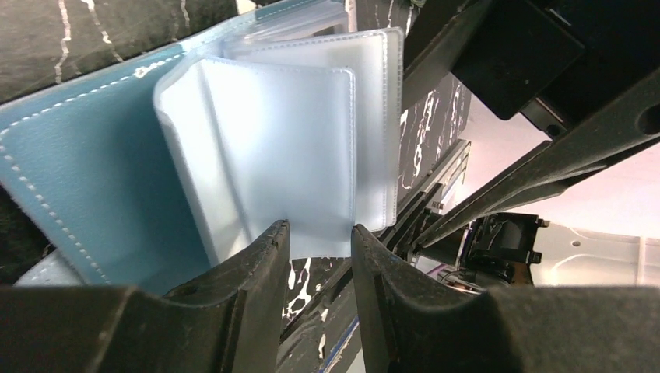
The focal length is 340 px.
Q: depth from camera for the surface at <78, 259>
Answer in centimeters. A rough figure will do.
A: 10 cm
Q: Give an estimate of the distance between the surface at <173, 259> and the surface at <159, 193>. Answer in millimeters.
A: 28 mm
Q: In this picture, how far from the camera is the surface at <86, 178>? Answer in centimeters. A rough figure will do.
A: 9 cm
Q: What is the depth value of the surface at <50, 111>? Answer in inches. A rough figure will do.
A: 3 in
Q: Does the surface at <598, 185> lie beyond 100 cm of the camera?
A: No
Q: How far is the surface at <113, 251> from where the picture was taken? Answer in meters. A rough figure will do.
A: 0.10 m
